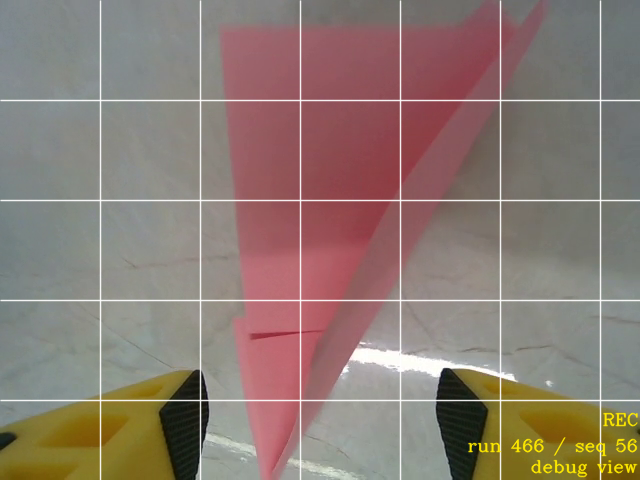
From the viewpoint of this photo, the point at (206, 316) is 0.172 meters away.
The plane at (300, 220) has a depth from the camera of 0.147 meters.
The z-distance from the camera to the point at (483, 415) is 0.069 meters.
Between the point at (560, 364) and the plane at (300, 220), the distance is 0.100 meters.
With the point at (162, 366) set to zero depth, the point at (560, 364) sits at -0.060 meters.
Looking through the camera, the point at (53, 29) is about 0.163 meters away.
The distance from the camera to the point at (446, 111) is 0.122 meters.
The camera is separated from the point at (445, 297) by 0.135 meters.
